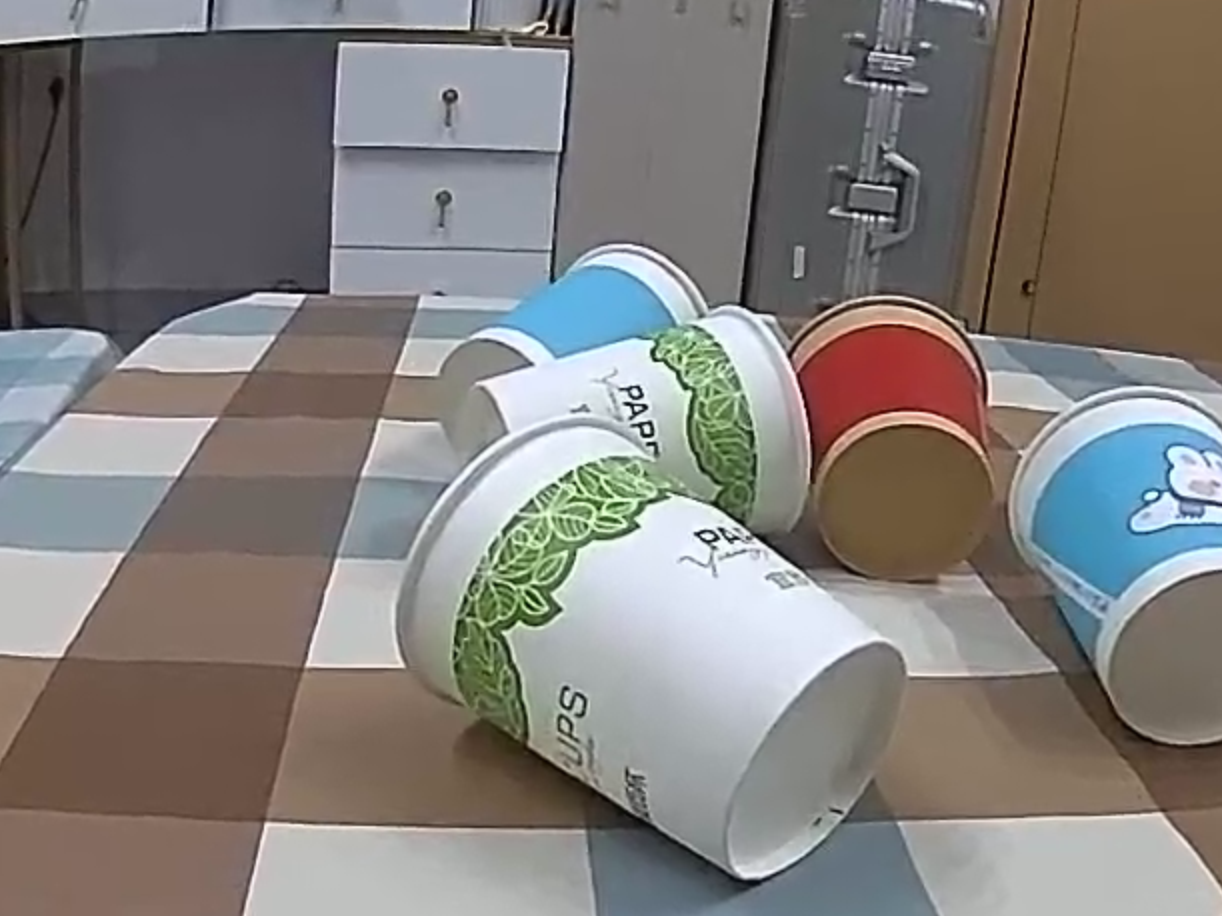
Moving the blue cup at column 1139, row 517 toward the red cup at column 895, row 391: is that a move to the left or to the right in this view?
Left.
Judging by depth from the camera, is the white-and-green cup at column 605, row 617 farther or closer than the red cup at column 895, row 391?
Closer.
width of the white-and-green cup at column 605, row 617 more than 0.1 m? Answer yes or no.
No.
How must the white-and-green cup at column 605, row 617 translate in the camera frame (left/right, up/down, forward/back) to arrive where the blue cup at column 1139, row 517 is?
Right by 0.13 m / up by 0.03 m / forward by 0.08 m.
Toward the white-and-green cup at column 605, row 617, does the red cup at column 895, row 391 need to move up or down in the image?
Down.
